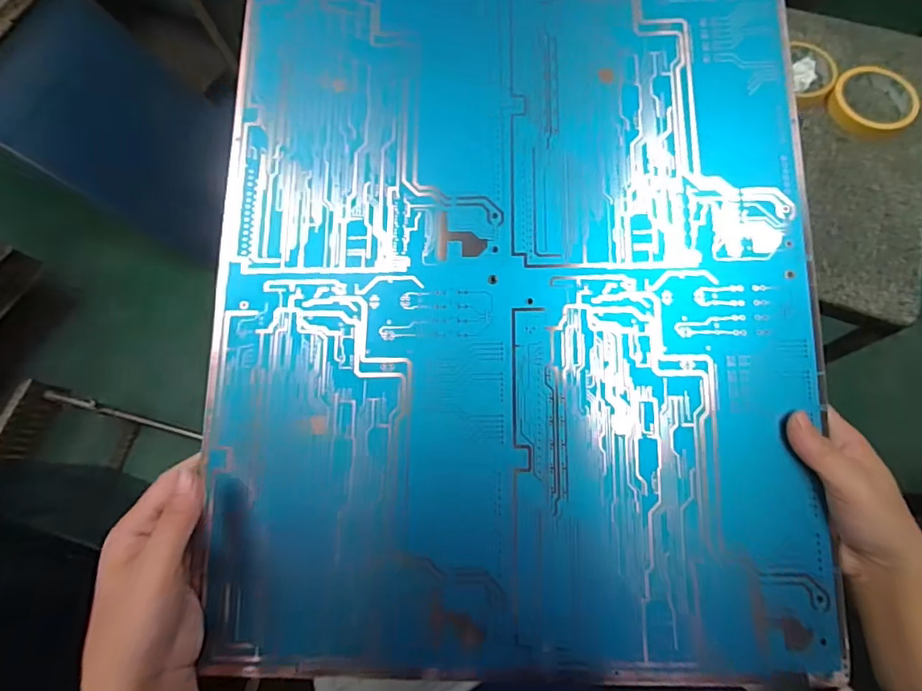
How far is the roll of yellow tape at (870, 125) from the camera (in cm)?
61.1
